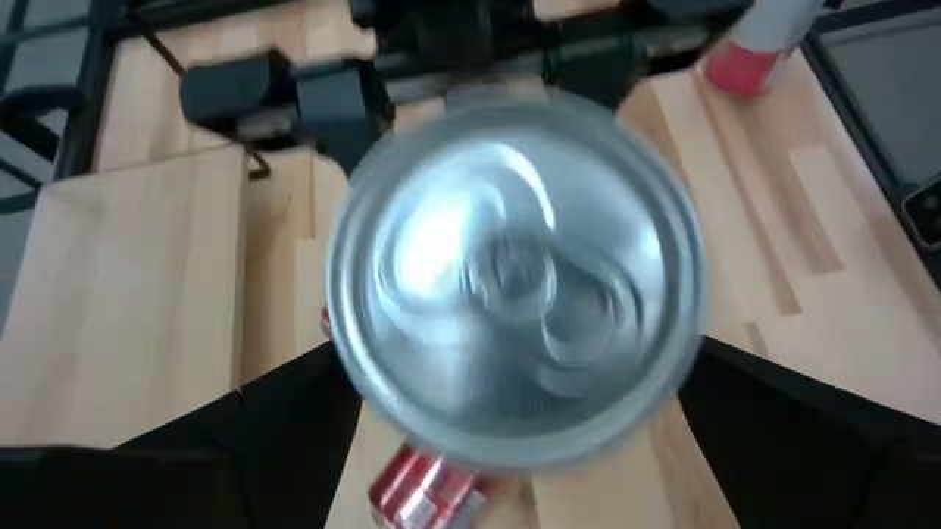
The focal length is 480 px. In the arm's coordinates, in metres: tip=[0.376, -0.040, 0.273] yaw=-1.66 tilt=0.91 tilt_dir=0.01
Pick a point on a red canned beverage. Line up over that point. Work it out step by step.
Red canned beverage: at (430, 494)
Spot straight below the gripper: (518, 351)
Offset right in the picture ≈ -0.062 m
Offset up in the picture ≈ -0.008 m
Picture right, in the arm's axes = (cos(yaw), sin(yaw)) = (cos(-1.66), sin(-1.66)) = (-0.089, -0.996)
Picture up, in the arm's axes = (-sin(yaw), cos(yaw)) = (0.996, -0.089)
Move = offset right × picture right + offset up × picture up = -0.062 × (-0.089, -0.996) + (-0.008) × (0.996, -0.089) = (-0.002, 0.062) m
Target = tip + move = (0.376, -0.040) + (-0.002, 0.062) = (0.374, 0.022) m
Distance to move = √((-0.002)² + 0.062²) = 0.062 m
Lined up to begin with (within 0.02 m)? 0.062 ≥ 0.02, so no
